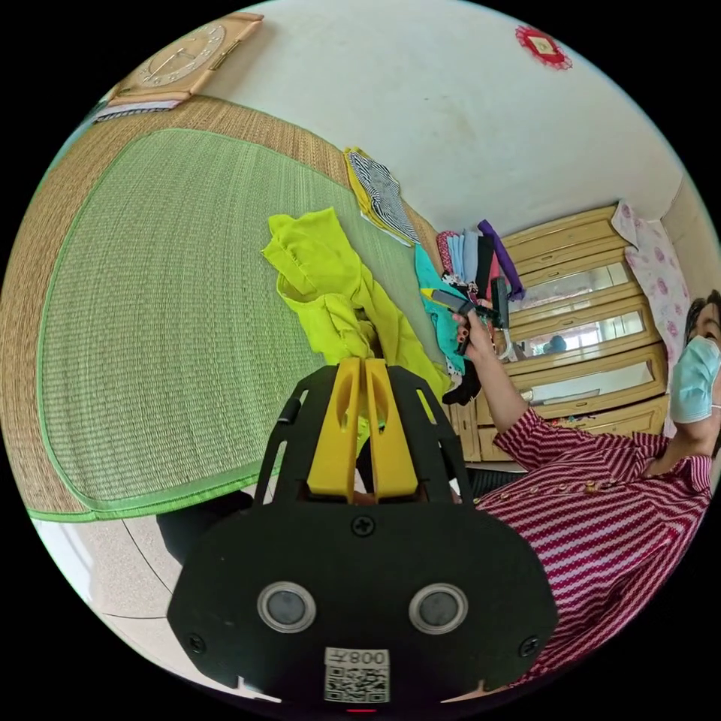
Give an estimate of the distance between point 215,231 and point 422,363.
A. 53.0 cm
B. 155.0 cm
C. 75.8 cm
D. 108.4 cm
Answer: A
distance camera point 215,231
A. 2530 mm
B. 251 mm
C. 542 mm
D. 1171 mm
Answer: B
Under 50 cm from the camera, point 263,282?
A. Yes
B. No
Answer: A
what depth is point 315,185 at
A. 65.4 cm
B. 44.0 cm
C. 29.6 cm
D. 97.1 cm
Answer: B
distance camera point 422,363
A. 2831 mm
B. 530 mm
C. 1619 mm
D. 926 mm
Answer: B
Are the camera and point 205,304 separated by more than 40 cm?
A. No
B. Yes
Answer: A
